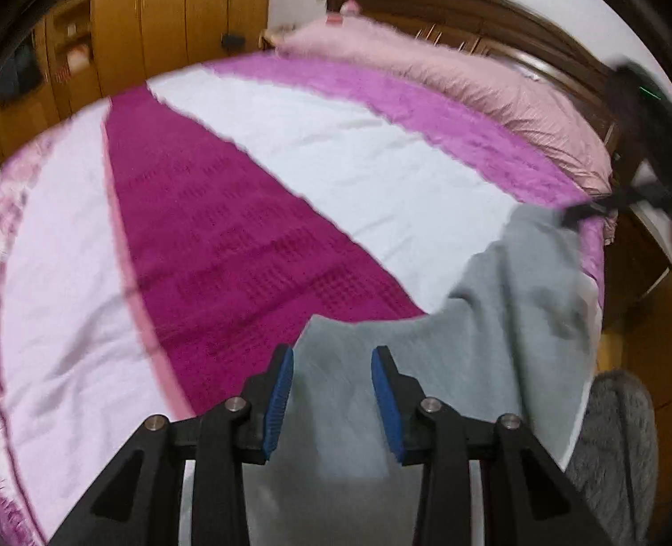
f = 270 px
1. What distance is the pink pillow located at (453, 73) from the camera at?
64.8 cm.
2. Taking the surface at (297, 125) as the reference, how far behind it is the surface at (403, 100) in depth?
17.8 cm.
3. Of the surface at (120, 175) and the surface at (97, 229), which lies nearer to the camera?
The surface at (97, 229).
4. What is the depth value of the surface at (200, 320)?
18.1 cm.
